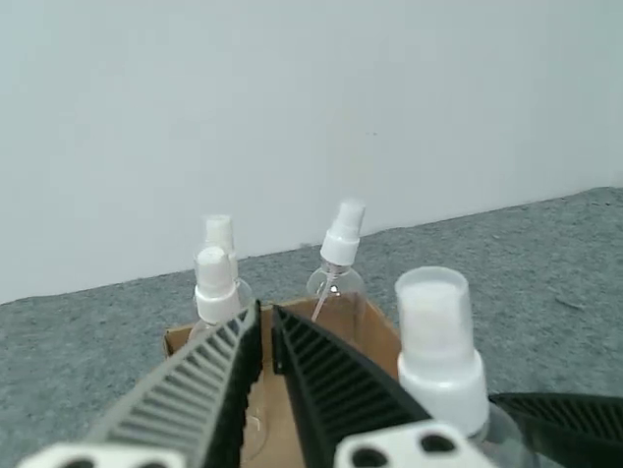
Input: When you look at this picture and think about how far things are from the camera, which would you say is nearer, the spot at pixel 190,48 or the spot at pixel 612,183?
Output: spot at pixel 190,48
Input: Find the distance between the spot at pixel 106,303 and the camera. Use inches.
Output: 21.0
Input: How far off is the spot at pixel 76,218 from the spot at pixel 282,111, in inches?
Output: 11.3
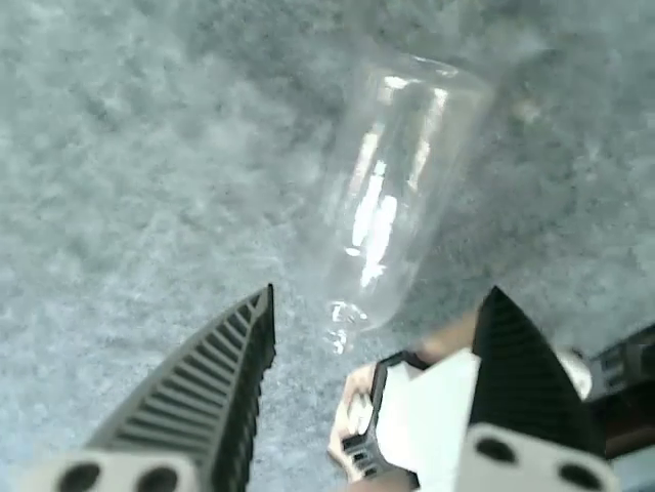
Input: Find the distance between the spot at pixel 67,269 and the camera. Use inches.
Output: 7.2
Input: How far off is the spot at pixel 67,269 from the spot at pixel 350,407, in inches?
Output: 5.3
